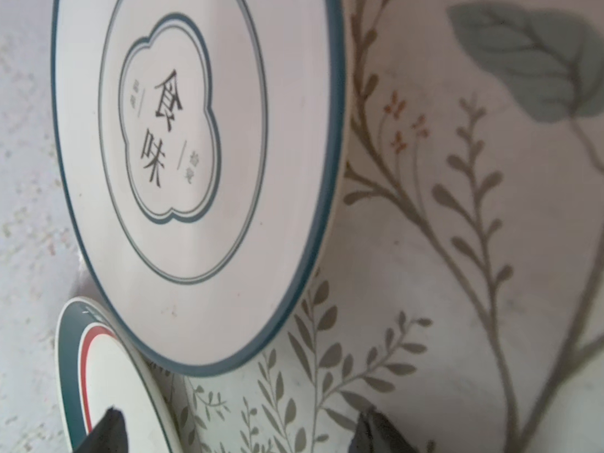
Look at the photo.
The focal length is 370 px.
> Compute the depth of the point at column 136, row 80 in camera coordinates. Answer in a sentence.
The point at column 136, row 80 sits about 6.1 in away.
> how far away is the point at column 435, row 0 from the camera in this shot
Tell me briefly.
About 3.2 in.
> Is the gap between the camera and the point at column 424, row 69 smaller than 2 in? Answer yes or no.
no
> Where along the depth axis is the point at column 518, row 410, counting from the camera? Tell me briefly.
Looks like 3.3 in.
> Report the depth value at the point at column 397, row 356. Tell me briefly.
3.9 in from the camera.
